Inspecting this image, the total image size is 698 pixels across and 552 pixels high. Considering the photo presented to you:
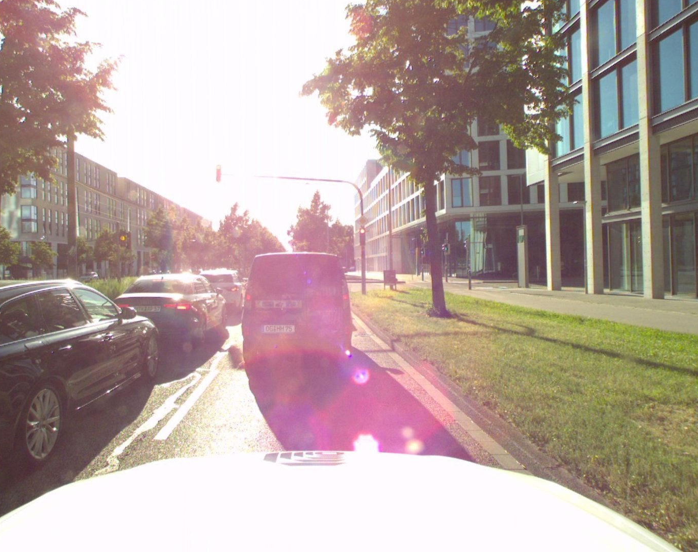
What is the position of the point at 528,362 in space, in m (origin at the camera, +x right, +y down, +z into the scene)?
(2.47, 1.19, 7.28)

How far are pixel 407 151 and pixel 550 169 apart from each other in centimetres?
1949

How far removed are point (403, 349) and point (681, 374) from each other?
3770 mm

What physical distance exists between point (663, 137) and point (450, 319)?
51.1 ft

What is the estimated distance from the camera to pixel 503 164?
4964 centimetres

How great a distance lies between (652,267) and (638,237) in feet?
15.1

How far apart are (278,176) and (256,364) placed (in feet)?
55.2

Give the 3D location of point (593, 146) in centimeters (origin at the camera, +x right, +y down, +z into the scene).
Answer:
(1189, -633, 2575)

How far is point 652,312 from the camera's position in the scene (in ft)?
53.6

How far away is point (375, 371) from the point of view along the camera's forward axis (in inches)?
288

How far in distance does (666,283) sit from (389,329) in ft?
53.6

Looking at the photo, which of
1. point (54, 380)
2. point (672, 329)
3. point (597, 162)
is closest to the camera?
point (54, 380)

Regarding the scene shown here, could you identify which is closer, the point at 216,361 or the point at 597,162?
the point at 216,361

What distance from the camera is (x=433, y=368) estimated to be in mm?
7081

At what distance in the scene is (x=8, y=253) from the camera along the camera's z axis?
47602 mm

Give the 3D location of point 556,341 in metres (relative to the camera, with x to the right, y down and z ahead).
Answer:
(3.58, 1.13, 9.20)

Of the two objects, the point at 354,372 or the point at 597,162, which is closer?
the point at 354,372

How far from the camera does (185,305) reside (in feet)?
29.5

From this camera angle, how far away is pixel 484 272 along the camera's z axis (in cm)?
5480

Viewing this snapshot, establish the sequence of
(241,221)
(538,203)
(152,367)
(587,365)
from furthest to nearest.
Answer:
1. (241,221)
2. (538,203)
3. (587,365)
4. (152,367)

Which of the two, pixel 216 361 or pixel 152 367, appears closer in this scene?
pixel 152 367

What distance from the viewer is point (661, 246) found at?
21.8m

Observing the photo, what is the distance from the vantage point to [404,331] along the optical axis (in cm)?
1051
